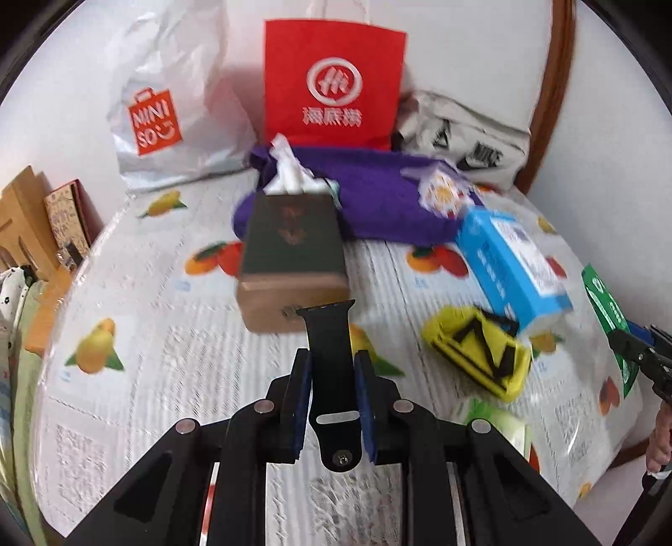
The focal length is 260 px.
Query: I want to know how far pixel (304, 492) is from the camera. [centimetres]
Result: 13 cm
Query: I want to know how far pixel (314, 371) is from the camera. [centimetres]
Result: 11 cm
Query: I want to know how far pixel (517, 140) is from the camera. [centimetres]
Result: 40 cm
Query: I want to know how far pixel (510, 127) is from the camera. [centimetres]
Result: 38 cm
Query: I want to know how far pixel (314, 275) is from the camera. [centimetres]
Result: 17 cm
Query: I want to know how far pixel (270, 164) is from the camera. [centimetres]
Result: 33 cm
